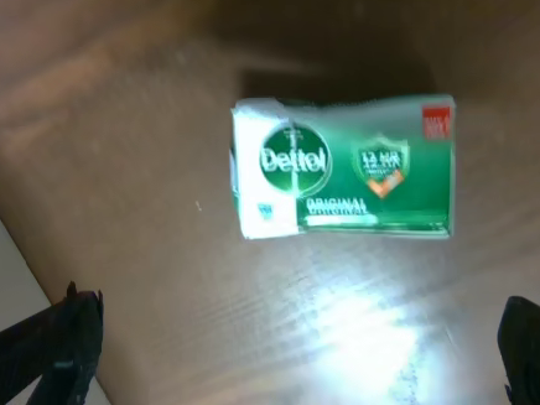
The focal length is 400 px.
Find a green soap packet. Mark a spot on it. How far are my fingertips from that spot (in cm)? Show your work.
Where the fingertips would meet: pixel (298, 327), depth ≈ 9.5 cm
Green soap packet: pixel (342, 166), depth ≈ 15.3 cm
Forward = object depth - fingertip depth = 15.3 - 9.5 = 5.8 cm
Right of the fingertips ≈ 1.6 cm
Down from the fingertips ≈ -4.0 cm
Total distance = √(forward² + right² + down²) = √(5.8² + 1.6² + (-4.0)²) = 7.2 cm
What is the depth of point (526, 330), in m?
0.085
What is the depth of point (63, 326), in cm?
8.0
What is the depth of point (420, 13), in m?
0.168
